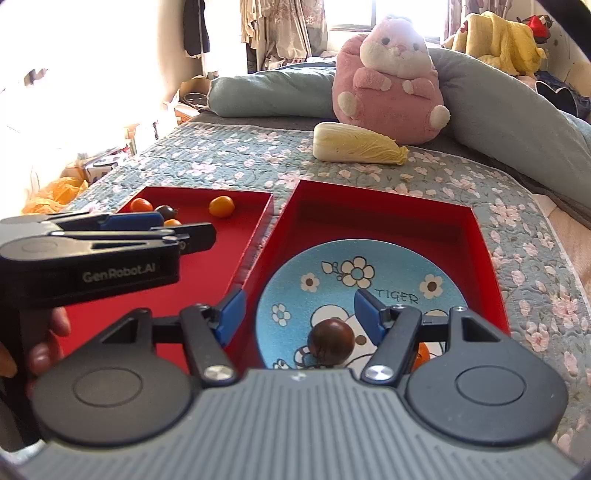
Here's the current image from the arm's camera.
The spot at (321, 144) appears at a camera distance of 0.542 m.
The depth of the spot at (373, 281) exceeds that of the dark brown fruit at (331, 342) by 0.086 m.
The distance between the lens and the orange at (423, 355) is 0.189 m.
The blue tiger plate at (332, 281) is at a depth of 0.295 m.
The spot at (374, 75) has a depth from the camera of 0.587 m.
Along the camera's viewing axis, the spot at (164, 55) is 1.660 m out.
